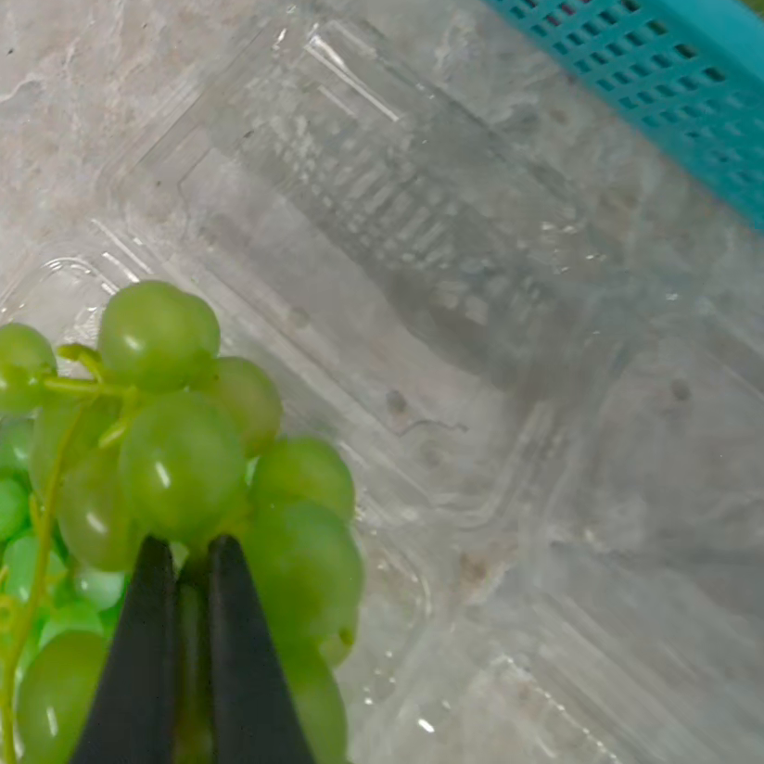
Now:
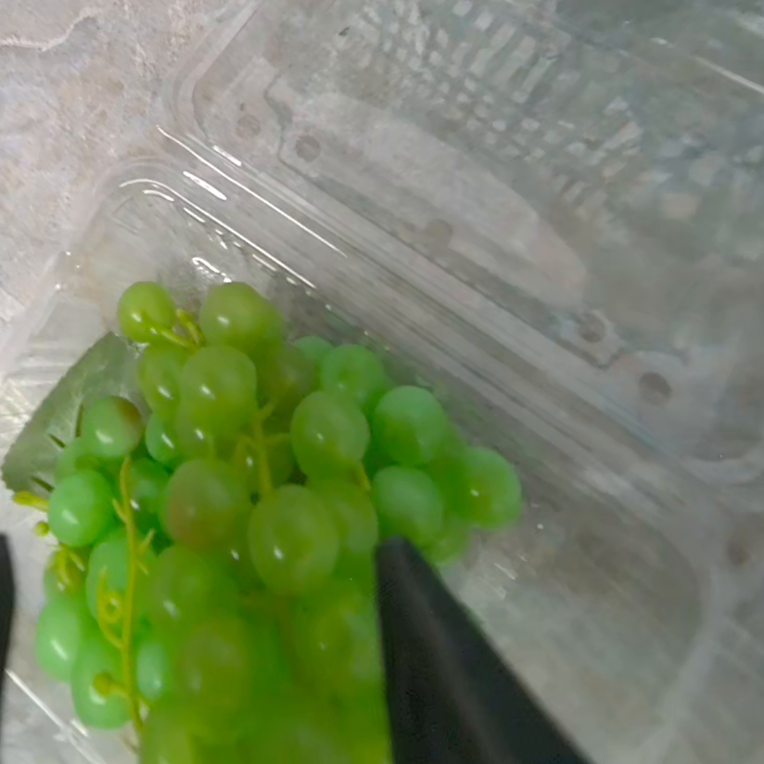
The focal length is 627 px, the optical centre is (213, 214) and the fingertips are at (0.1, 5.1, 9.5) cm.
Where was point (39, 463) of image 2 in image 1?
out of view
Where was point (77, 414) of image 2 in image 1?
out of view
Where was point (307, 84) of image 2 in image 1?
[214, 174]
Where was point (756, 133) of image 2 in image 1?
[531, 265]
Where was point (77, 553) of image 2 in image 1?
out of view
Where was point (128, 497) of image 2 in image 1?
[37, 502]
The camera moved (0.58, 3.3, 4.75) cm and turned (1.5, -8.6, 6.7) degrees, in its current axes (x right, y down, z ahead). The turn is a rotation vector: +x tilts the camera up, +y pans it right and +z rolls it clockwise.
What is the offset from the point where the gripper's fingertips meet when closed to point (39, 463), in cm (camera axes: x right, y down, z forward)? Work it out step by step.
In image 1: out of view, so can't triangulate
Estimated depth ≈ 18.0 cm
Right of the camera ≈ -5.0 cm
Down from the camera ≈ 6.7 cm
Offset = (right, down, depth) − fingertips = (-5.0, 6.7, 18.0) − (0.1, 5.1, 9.5) = (-5.1, 1.6, 8.5) cm
Between the fingers? no
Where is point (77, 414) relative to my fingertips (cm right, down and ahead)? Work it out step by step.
In image 1: out of view, so can't triangulate
Estimated depth ≈ 17.7 cm
Right of the camera ≈ -3.8 cm
Down from the camera ≈ 5.3 cm
Offset = (right, down, depth) − fingertips = (-3.8, 5.3, 17.7) − (0.1, 5.1, 9.5) = (-3.9, 0.2, 8.2) cm
Between the fingers? no
